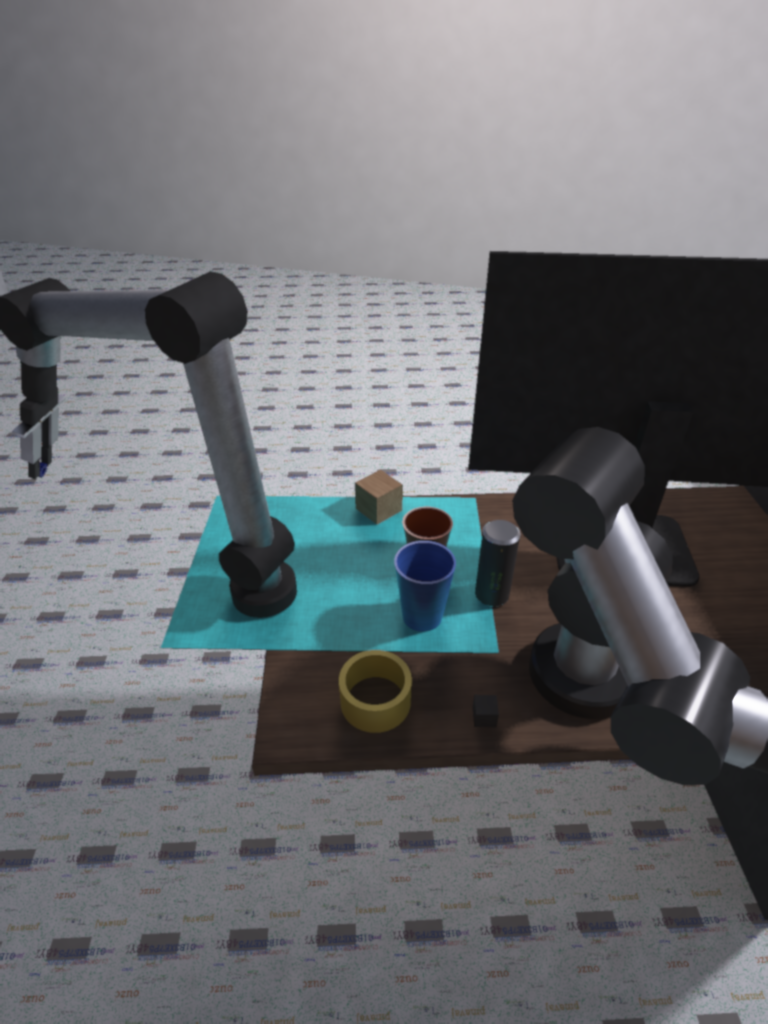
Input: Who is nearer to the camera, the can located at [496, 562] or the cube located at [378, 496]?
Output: The can is nearer.
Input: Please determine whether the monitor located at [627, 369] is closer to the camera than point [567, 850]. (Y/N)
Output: Y
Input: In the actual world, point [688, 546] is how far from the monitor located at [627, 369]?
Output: Estimated: 37.3cm.
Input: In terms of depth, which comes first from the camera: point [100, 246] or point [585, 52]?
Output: Pretty sure it's point [585, 52].
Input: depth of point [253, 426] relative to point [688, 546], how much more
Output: That's about 145.3cm.
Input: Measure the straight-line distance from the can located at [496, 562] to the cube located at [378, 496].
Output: Looks like 26.3cm.
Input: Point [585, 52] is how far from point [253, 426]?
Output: Just about 232.7cm.
